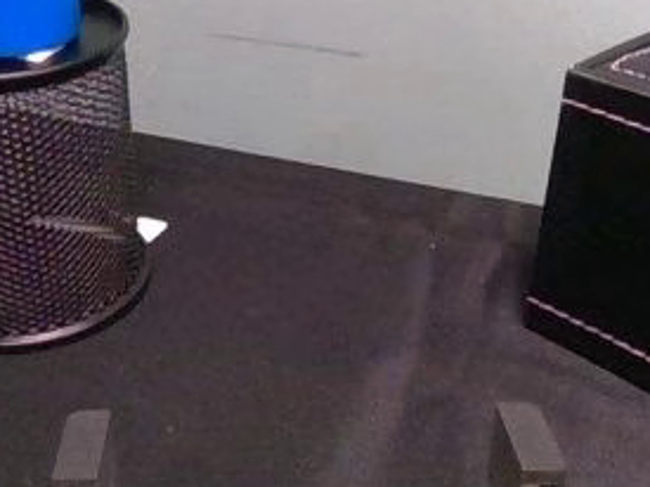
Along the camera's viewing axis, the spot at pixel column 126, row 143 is 30.4 cm out.
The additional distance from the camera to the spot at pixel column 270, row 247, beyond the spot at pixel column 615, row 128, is 9.1 cm.
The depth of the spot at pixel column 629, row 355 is 30.6 cm.
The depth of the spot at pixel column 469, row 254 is 36.9 cm.
